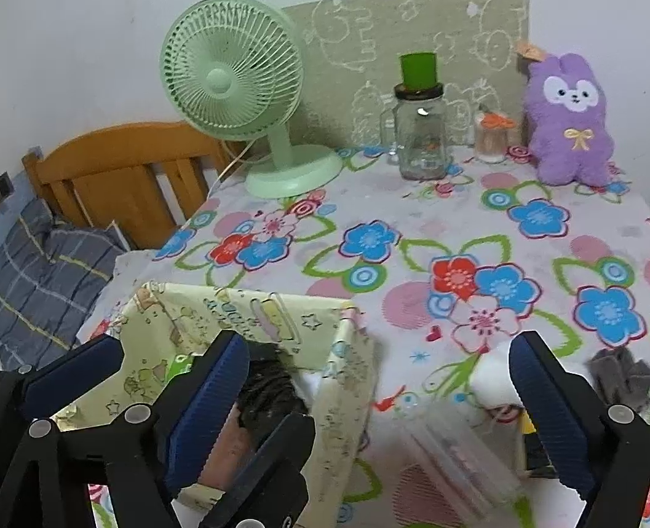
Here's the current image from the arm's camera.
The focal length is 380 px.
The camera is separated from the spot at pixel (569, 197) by 44 cm.
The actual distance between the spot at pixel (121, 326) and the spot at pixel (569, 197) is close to 55 cm.
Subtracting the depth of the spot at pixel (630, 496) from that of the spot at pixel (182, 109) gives 47 cm.
